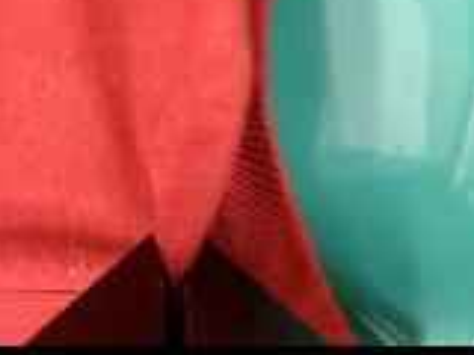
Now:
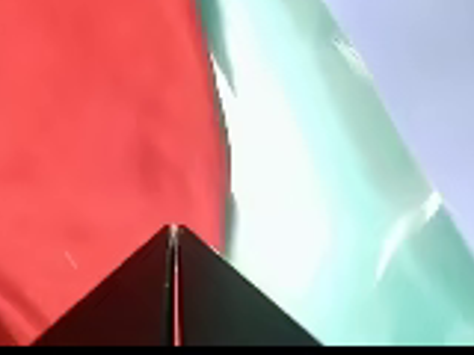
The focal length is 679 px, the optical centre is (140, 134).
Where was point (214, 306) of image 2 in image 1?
on the gripper
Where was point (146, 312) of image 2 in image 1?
on the gripper
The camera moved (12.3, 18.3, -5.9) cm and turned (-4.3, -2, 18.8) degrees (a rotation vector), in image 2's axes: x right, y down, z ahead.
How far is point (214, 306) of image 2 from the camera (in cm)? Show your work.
Same point in image 1: it moves with the camera, so can't triangulate
Depth by eye ≈ 14.2 cm
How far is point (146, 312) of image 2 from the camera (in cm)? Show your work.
Same point in image 1: it moves with the camera, so can't triangulate
Depth by eye ≈ 14.0 cm
